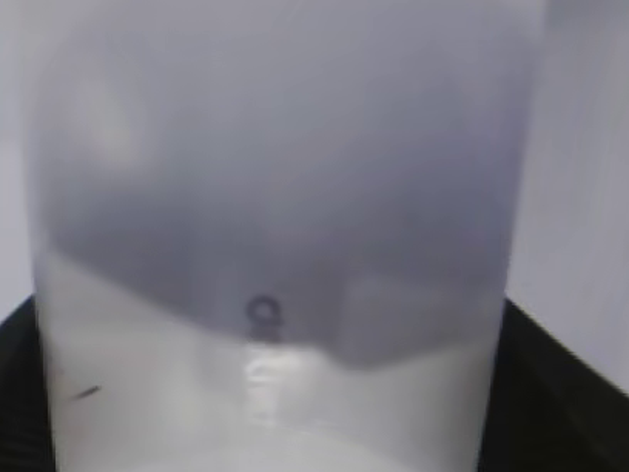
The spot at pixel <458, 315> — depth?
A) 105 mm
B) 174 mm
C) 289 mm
A) 105 mm

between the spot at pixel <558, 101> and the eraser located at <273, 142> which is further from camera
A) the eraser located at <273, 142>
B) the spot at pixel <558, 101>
B) the spot at pixel <558, 101>

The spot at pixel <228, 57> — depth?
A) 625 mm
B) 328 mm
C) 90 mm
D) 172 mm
C) 90 mm

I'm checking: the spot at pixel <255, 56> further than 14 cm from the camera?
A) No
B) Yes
A) No

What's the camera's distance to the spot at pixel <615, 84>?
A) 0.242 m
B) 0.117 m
A) 0.242 m

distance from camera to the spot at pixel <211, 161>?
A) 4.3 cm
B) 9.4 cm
B) 9.4 cm

